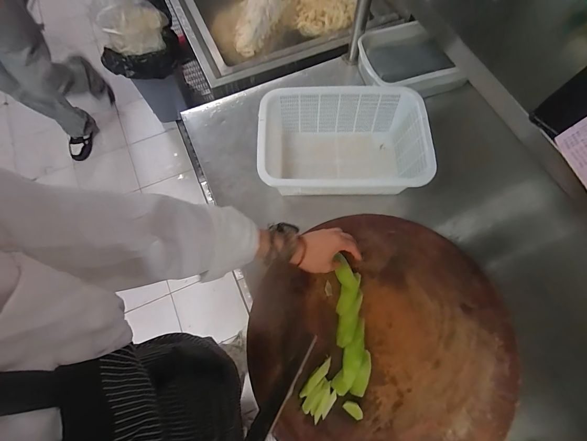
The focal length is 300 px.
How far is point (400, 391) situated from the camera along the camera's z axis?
532 millimetres

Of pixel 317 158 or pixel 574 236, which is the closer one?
pixel 317 158

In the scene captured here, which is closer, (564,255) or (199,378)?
(199,378)

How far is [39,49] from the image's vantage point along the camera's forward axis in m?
1.14

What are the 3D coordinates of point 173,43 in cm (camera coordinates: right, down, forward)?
(-52.8, -77.7, 133.4)

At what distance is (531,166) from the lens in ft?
2.68

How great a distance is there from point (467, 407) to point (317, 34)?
1.03 metres

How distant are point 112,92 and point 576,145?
6.895 feet

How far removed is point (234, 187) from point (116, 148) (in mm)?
1394

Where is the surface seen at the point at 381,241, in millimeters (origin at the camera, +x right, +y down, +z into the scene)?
(181, 43, 621)

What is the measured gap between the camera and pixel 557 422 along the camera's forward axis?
611mm

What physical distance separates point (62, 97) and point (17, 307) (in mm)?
1482

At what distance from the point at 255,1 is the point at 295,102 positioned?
45.1cm

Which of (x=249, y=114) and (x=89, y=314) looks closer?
(x=89, y=314)

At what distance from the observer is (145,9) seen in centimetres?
127.3

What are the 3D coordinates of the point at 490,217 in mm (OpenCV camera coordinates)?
(599, -10, 922)

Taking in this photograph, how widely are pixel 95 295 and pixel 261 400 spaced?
1.216 ft

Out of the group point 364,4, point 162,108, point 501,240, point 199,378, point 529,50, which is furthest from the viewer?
point 162,108

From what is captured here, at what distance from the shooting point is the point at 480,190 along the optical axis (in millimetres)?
900

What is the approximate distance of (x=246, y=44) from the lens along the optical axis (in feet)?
2.95

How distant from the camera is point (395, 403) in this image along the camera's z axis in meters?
0.53

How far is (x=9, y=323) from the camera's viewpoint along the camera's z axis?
0.20 metres

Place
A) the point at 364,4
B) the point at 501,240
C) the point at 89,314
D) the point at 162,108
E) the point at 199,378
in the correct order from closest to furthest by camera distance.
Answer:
the point at 89,314, the point at 199,378, the point at 364,4, the point at 501,240, the point at 162,108
